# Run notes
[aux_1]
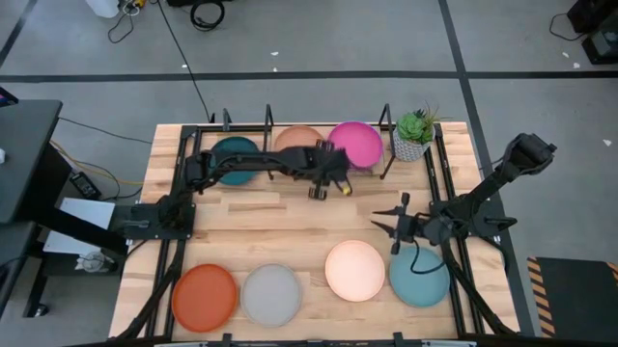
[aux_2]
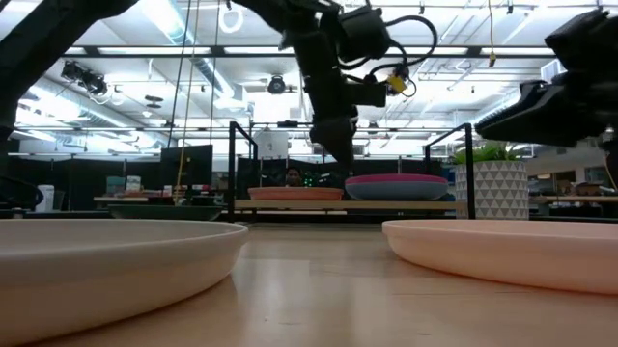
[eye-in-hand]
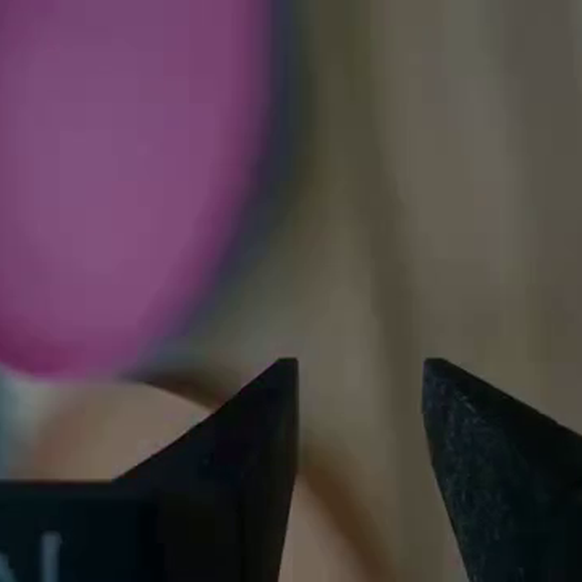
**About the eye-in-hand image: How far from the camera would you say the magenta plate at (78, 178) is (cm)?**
20.5

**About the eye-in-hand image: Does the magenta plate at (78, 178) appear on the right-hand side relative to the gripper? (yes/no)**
No

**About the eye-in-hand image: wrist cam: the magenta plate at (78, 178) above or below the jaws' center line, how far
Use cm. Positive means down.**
-2.9

